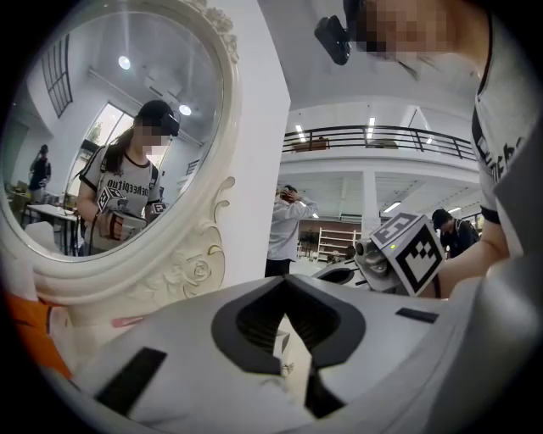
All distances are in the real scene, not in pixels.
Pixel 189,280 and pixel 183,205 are 14.5 cm apart.
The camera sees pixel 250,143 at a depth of 42.0 cm.
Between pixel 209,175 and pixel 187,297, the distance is 25.9 cm.
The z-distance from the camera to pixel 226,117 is 26.7 cm.
